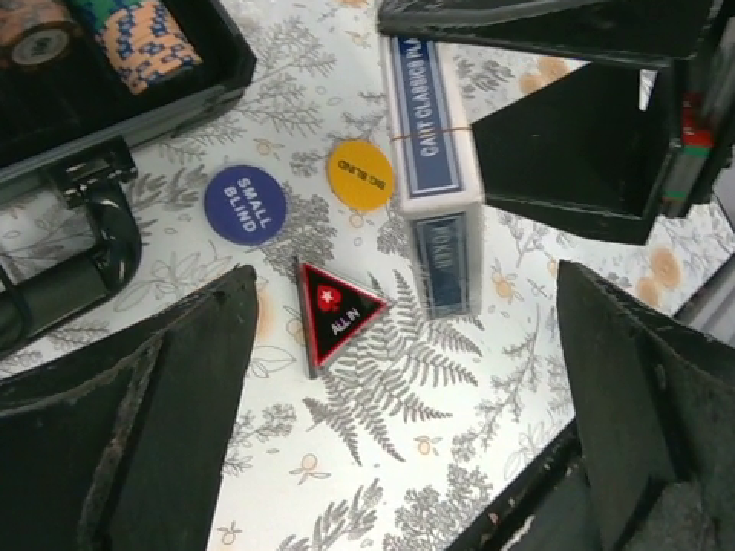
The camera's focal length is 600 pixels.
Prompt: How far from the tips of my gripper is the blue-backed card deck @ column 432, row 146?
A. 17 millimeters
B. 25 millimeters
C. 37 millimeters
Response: C

